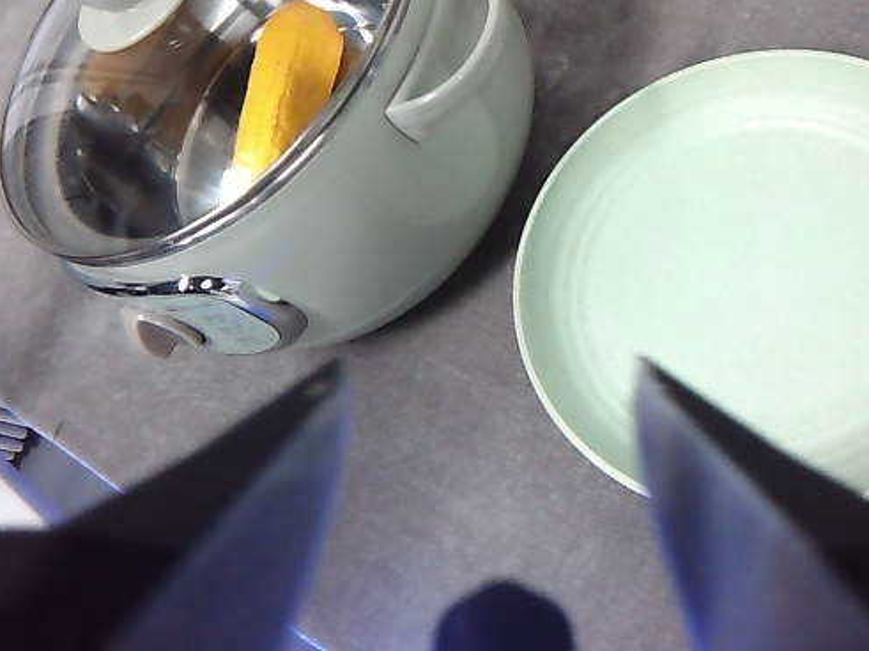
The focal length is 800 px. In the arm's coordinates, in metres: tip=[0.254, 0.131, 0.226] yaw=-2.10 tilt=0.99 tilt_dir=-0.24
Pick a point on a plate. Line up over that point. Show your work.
Plate: pixel (779, 262)
Spot straight below the gripper: (717, 573)
Gap right in the picture ≈ 0.045 m
Gap up in the picture ≈ 0.117 m
Picture right, in the arm's axes = (cos(yaw), sin(yaw)) = (cos(-2.10), sin(-2.10)) = (-0.505, -0.863)
Picture up, in the arm's axes = (-sin(yaw), cos(yaw)) = (0.863, -0.505)
Move = gap right * picture right + gap up * picture up = 0.045 * (-0.505, -0.863) + 0.117 * (0.863, -0.505) = (0.078, -0.098) m
Target = tip + move = (0.254, 0.131) + (0.078, -0.098) = (0.332, 0.033) m
Length of the move = sqrt(0.078^2 + (-0.098)^2) = 0.125 m
Already lined up (within 0.02 m)? 0.125 >= 0.02, so no
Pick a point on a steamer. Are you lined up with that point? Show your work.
Steamer: pixel (356, 156)
Spot straight below the gripper: (717, 573)
Gap right in the picture ≈ -0.100 m
Gap up in the picture ≈ 0.141 m
Picture right, in the arm's axes = (cos(yaw), sin(yaw)) = (cos(-2.10), sin(-2.10)) = (-0.505, -0.863)
Picture up, in the arm's axes = (-sin(yaw), cos(yaw)) = (0.863, -0.505)
Move = gap right * picture right + gap up * picture up = -0.100 * (-0.505, -0.863) + 0.141 * (0.863, -0.505) = (0.172, 0.015) m
Target = tip + move = (0.254, 0.131) + (0.172, 0.015) = (0.426, 0.146) m
Length of the move = sqrt(0.172^2 + 0.015^2) = 0.173 m
Lined up (within 0.02 m)? 0.173 >= 0.02, so no
